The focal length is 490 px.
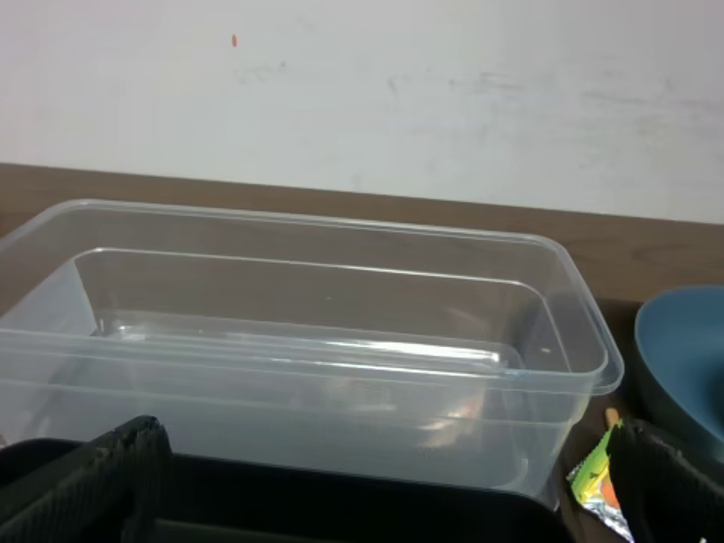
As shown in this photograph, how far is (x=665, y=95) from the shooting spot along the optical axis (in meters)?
0.520

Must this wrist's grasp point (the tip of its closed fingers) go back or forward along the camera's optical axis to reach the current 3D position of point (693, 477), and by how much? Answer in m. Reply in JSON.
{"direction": "back", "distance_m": 0.022}

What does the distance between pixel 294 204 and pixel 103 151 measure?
9.97 inches

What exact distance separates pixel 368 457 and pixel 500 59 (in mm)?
448

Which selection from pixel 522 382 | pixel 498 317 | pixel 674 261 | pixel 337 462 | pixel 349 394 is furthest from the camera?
pixel 674 261

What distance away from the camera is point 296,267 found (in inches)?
13.16

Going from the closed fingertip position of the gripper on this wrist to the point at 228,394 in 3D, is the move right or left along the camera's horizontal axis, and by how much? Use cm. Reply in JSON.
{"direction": "left", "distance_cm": 6.6}

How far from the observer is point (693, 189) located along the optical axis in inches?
22.43

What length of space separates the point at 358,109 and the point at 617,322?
14.04 inches

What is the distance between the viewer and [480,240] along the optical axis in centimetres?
30.7

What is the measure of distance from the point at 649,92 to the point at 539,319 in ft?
1.232

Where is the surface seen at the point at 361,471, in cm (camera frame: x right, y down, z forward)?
(0.0, 10.5, 25.6)

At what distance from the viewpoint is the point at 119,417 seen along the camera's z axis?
0.823 feet

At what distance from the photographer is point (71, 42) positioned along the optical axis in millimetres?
561

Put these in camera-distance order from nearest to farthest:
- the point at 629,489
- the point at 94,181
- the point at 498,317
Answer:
the point at 629,489 → the point at 498,317 → the point at 94,181

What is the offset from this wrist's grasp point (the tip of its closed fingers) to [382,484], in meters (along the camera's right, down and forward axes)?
(0.005, 0.064, 0.130)

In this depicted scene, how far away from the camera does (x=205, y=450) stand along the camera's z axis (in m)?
0.260

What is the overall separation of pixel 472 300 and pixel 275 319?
0.144m

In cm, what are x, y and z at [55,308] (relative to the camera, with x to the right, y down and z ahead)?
(-19.1, 2.3, 31.5)

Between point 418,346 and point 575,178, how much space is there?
0.351 metres

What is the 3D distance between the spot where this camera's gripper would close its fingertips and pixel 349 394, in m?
0.126

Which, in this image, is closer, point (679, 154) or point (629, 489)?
point (629, 489)

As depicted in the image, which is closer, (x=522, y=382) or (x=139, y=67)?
(x=522, y=382)

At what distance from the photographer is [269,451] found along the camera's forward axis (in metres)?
0.256

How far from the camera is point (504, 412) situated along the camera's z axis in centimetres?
21.2

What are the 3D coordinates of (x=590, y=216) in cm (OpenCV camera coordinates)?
(28.3, -6.8, 59.0)

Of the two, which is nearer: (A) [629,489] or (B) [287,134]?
(A) [629,489]
